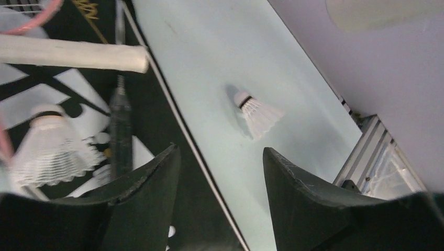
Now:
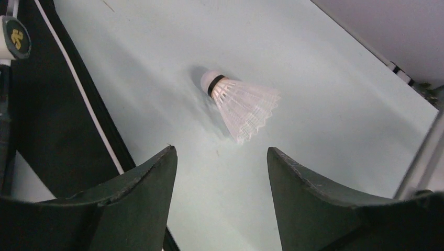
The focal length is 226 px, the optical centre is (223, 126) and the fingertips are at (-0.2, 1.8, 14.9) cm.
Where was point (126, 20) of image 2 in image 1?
[184, 41]
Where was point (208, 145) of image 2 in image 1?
[235, 139]
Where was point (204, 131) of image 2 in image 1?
[233, 130]
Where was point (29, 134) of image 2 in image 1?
[138, 120]
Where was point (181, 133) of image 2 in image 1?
[219, 129]
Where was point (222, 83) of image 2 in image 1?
[250, 101]
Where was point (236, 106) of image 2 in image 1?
[255, 117]
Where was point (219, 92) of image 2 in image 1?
[247, 106]
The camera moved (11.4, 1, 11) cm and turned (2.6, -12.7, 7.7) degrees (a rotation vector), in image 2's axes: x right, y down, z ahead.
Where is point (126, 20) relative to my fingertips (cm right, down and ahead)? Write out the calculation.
Same point in image 1: (184, 41)
Lens distortion: small
With the camera's turn undone = (184, 41) rotated by (-2.6, 12.7, -7.7) degrees = (225, 56)
Disparity in x = 225 − 126 = 99 px
Pixels from centre = 225 − 223 = 2 px
Depth = (focal length × move right − pixels from centre × move ahead) / disparity = (226 × 11.4 − 2 × 11) / 99 = (2576.4 − 22) / 99 = 2554.4 / 99 = 25.8 cm
Right of the camera ≈ -11.2 cm
Down from the camera ≈ -12.3 cm
Offset = (right, down, depth) − fingertips = (-11.2, -12.3, 25.8) − (-0.2, 1.8, 14.9) = (-11.0, -14.1, 10.9) cm
Would the fingertips close on that exact spot? no
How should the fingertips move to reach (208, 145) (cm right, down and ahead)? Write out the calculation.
Same point in image 1: (235, 139)
Lens distortion: small
With the camera's turn undone = (235, 139) rotated by (-2.6, 12.7, -7.7) degrees = (289, 145)
Disparity in x = 289 − 208 = 81 px
Pixels from centre = 289 − 223 = 66 px
Depth = (focal length × move right − pixels from centre × move ahead) / disparity = (226 × 11.4 − 66 × 11) / 81 = (2576.4 − 726) / 81 = 1850.4 / 81 = 22.8 cm
Right of the camera = (x − centre x) × depth / focal length = (208 − 223) × 22.8 / 226 = -1.5 cm
Down from the camera = (y − centre y) × depth / focal length = (145 − 126) × 22.8 / 226 = 1.9 cm
Offset = (right, down, depth) − fingertips = (-1.5, 1.9, 22.8) − (-0.2, 1.8, 14.9) = (-1.3, 0.1, 7.9) cm
Would the fingertips close on that exact spot? no
